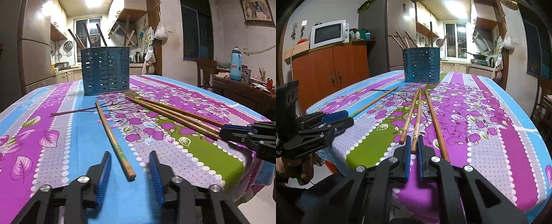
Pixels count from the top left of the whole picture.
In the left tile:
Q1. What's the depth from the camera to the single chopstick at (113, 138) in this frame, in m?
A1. 0.158 m

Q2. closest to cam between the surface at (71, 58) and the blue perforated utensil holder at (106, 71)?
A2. The blue perforated utensil holder at (106, 71)

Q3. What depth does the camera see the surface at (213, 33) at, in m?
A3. 1.820 m

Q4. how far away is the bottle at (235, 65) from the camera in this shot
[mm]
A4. 986 mm

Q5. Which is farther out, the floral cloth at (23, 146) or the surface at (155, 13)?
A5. The surface at (155, 13)

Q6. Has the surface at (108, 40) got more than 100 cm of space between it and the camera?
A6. Yep

